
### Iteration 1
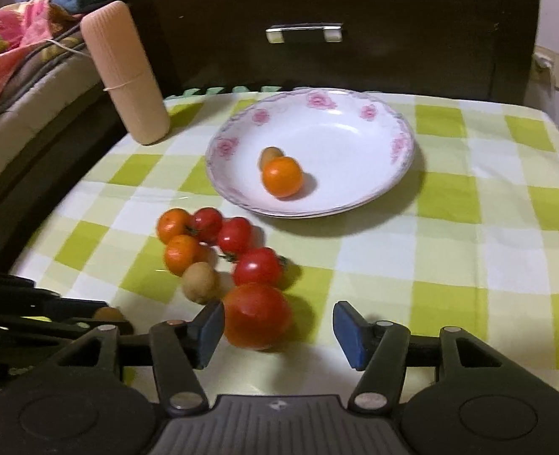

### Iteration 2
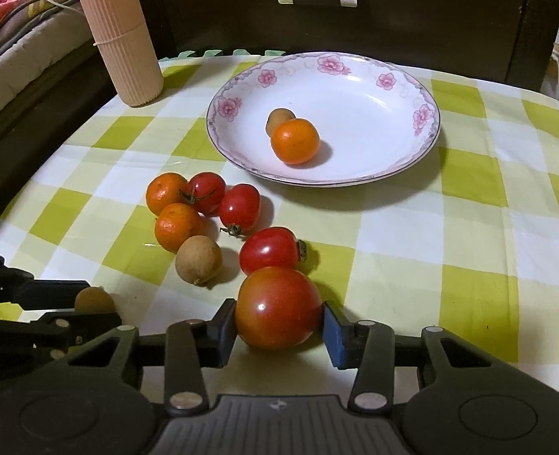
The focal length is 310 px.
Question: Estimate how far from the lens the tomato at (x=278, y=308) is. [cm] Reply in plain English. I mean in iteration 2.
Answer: In camera coordinates, the tomato at (x=278, y=308) has a depth of 12.0 centimetres.

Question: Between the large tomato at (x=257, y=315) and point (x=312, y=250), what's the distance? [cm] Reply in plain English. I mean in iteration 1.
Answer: The large tomato at (x=257, y=315) and point (x=312, y=250) are 7.9 centimetres apart.

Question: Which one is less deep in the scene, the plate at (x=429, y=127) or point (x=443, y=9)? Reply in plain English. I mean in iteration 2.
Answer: Of point (x=443, y=9) and the plate at (x=429, y=127), the one nearer the lens is the plate at (x=429, y=127).

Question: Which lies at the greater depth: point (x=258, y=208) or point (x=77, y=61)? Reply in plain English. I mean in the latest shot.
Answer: Of point (x=258, y=208) and point (x=77, y=61), the more remote from the camera is point (x=77, y=61).

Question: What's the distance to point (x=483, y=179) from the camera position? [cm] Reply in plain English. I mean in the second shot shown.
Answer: The camera sees point (x=483, y=179) at a depth of 20.5 centimetres.

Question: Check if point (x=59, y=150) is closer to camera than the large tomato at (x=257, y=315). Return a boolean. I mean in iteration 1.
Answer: false

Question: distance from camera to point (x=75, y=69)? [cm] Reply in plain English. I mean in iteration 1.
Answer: The camera sees point (x=75, y=69) at a depth of 32.6 centimetres.

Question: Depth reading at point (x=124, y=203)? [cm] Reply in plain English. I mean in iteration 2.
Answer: The camera depth at point (x=124, y=203) is 23.2 centimetres.

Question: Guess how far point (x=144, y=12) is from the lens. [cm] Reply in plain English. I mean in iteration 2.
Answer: The distance between the lens and point (x=144, y=12) is 35.4 centimetres.

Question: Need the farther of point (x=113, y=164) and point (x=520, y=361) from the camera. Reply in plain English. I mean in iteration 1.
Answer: Of point (x=113, y=164) and point (x=520, y=361), the more remote from the camera is point (x=113, y=164).

